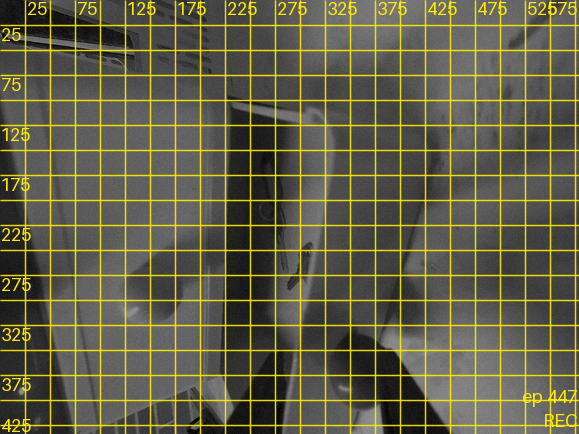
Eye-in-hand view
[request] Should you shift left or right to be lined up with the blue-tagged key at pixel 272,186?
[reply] Left
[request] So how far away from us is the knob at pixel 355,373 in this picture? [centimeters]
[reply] Roughly 10.5 cm
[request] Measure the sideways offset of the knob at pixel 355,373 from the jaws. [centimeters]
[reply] Right 1.2 cm
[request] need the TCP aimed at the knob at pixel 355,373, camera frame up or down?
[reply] Down
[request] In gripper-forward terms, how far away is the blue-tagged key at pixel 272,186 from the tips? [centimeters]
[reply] Roughly 15.0 cm
